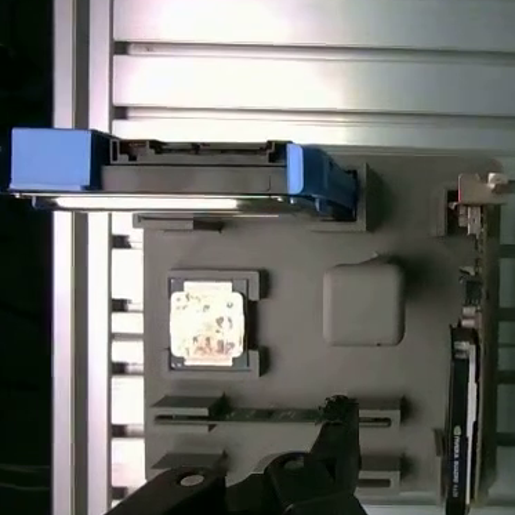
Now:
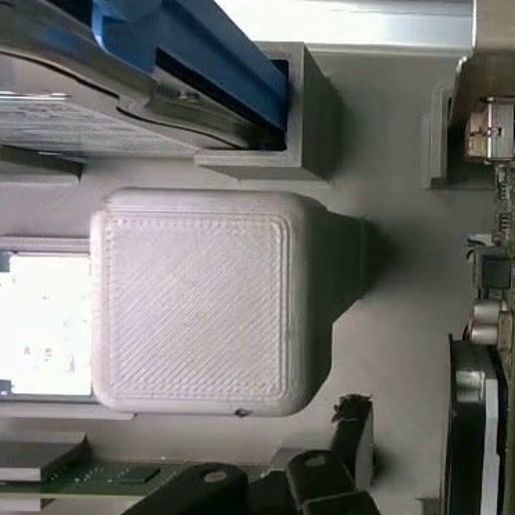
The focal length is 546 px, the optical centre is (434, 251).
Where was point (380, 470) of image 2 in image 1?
[408, 411]
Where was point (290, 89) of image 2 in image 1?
[358, 186]
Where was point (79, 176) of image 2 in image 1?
[220, 230]
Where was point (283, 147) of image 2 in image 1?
[354, 219]
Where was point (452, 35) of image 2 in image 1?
[449, 140]
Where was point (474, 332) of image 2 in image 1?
[463, 322]
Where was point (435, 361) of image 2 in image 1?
[441, 342]
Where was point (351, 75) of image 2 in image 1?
[387, 169]
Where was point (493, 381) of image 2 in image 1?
[473, 346]
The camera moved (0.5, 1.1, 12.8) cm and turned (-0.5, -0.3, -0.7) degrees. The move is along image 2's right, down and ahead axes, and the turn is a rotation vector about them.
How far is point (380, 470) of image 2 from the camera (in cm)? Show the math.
Same point in image 1: (408, 411)
Lens distortion: small
With the camera's turn undone = (408, 411) rotated by (0.5, 0.3, 0.7) degrees = (409, 405)
Shift in y = 405 − 470 = -65 px
Pixels from centre = 405 − 251 = 154 px
Depth = (focal length × move down − pixels from centre × move ahead) / shift = (546 × 1.1 − 154 × 12.8) / (-65) = (600.6 − 1971.2) / (-65) = -1370.6 / (-65) = 21.1 cm
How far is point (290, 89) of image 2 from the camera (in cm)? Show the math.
Same point in image 1: (358, 186)
Lens distortion: small
With the camera's turn undone = (358, 186) rotated by (0.5, 0.3, 0.7) degrees = (362, 180)
Shift in y = 180 − 89 = 91 px
Pixels from centre = 180 − 251 = -71 px
Depth = (focal length × move down − pixels from centre × move ahead) / shift = (546 × 1.1 − (-71) × 12.8) / 91 = (600.6 − (-908.8)) / 91 = 1509.4 / 91 = 16.6 cm
